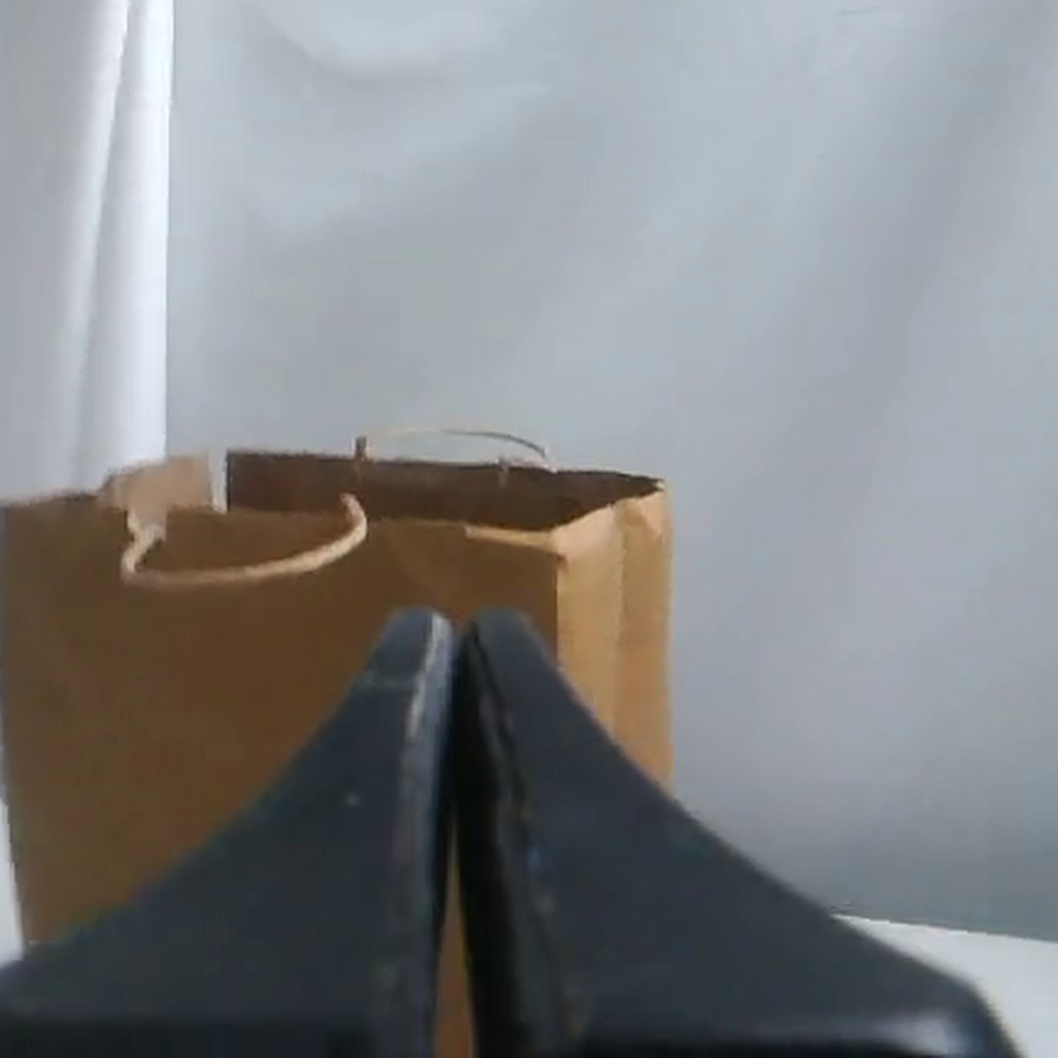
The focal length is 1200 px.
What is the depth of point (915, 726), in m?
0.747
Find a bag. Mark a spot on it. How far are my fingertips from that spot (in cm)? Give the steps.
Where the fingertips would meet: at (452, 760), depth ≈ 12.0 cm
Bag: at (182, 636), depth ≈ 40.3 cm
Forward = object depth − fingertip depth = 40.3 − 12.0 = 28.3 cm
Right of the fingertips ≈ -8.7 cm
Down from the fingertips ≈ 3.8 cm
Total distance = √(forward² + right² + down²) = √(28.3² + (-8.7)² + 3.8²) = 29.8 cm
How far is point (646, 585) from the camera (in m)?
0.442
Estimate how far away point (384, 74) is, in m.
0.841
